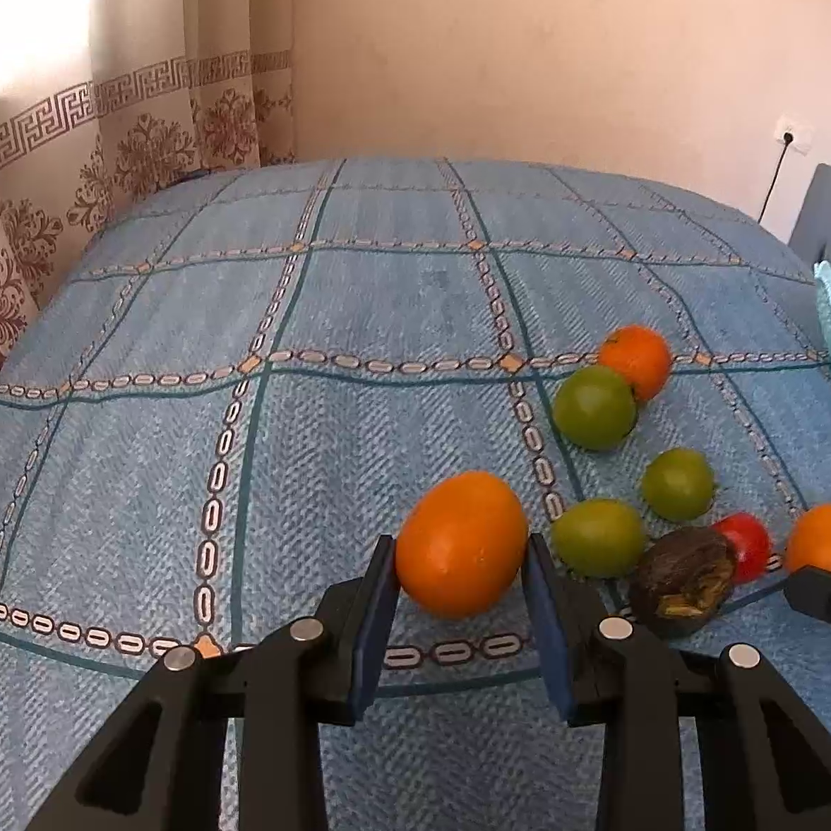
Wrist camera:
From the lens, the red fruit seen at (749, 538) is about 5.2 inches away.
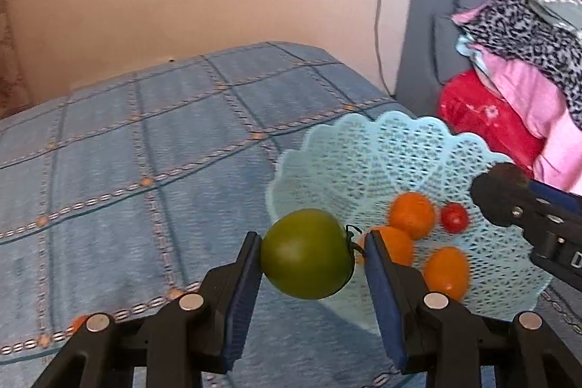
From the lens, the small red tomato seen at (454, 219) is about 9.6 inches away.
